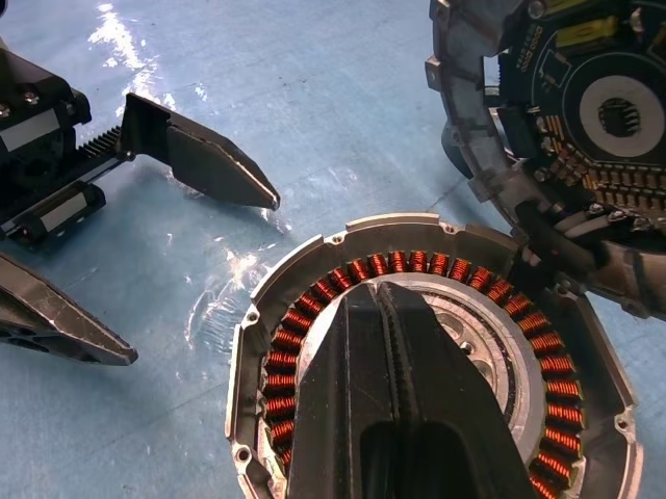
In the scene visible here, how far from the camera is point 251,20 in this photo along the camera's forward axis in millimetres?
273

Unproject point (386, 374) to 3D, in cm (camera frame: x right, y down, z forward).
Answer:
(0.9, 2.0, 6.5)

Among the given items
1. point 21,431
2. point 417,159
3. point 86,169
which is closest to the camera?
point 21,431

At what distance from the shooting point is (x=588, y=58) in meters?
0.07

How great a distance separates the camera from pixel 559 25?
0.08 metres

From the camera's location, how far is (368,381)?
64 millimetres

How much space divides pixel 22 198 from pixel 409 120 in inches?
6.66

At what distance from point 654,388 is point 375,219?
4.02 inches

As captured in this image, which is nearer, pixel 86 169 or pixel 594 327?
pixel 594 327

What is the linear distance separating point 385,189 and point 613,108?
10.9 centimetres

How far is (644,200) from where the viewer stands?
0.256 ft

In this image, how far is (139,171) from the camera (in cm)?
19.1

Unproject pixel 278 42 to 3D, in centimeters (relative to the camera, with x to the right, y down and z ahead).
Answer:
(-3.0, -13.0, 25.6)

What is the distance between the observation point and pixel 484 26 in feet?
0.28

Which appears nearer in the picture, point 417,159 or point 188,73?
point 417,159

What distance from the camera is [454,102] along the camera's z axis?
0.10m

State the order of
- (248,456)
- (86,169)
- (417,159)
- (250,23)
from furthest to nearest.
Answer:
(250,23) → (417,159) → (86,169) → (248,456)

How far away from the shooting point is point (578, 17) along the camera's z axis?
7.1cm

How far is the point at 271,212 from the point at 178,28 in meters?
0.17

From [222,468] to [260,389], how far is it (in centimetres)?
3.4

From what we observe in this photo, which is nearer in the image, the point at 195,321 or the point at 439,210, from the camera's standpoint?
the point at 195,321

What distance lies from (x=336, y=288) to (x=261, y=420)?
0.04m

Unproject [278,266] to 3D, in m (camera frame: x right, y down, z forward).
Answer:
(-0.014, 0.005, 0.119)
